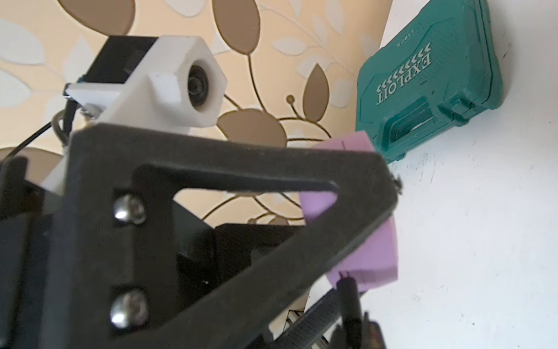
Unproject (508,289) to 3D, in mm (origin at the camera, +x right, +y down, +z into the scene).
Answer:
(220, 104, 295)

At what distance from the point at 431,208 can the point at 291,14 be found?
0.47 m

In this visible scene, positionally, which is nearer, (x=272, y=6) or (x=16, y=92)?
(x=16, y=92)

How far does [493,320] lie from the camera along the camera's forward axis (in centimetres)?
30.2

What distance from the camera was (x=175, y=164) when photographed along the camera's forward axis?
9.8 cm

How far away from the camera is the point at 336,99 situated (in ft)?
2.40

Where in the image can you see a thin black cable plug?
[349,293]

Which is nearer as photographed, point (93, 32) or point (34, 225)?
point (34, 225)

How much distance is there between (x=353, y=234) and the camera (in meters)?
0.09

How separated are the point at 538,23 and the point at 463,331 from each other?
13.07 inches

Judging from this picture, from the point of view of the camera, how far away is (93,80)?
192mm

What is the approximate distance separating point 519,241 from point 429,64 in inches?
9.50

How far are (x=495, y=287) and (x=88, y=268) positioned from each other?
1.147 ft

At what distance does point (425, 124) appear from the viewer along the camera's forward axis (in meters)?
0.43

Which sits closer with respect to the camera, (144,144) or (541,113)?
(144,144)

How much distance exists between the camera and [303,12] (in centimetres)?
68.6

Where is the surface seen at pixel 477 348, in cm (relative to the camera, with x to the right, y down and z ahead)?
(19.7, 16.1, 31.3)

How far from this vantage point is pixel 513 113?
1.095ft
